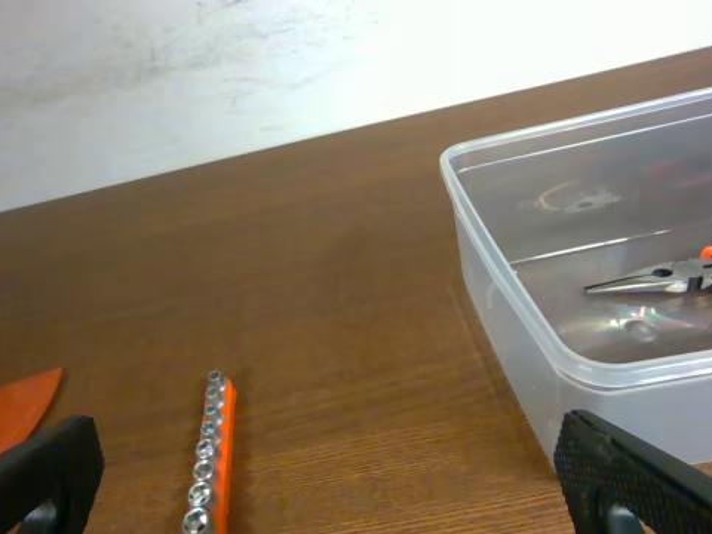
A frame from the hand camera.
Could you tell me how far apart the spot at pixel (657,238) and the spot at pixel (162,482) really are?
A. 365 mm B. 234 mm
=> A
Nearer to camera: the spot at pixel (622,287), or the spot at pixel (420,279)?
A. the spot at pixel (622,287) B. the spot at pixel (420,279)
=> A
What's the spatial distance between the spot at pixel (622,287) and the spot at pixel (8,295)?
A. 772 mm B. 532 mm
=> B
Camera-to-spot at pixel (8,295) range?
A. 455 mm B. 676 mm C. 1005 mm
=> A
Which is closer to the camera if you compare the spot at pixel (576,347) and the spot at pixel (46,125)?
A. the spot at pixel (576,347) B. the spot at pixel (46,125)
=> A
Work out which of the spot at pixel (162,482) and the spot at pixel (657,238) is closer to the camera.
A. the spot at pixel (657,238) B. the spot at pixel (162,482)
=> B
